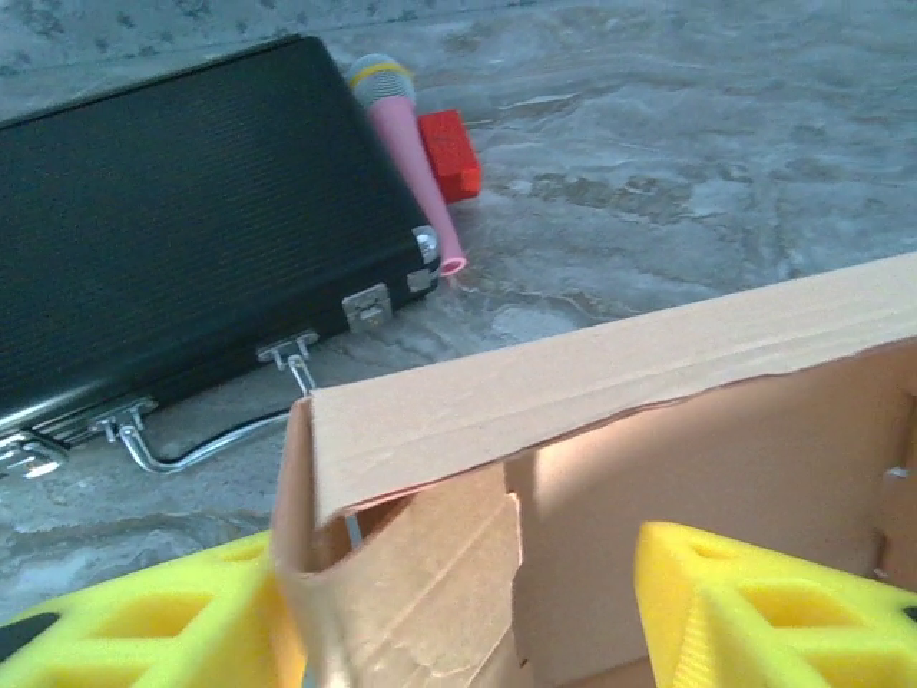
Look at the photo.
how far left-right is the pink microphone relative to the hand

4.4 centimetres to the left, roughly.

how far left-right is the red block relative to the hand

1.8 centimetres to the left, roughly.

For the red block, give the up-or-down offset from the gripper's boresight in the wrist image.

Approximately 2.5 centimetres up.

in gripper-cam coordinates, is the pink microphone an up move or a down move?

Go up.

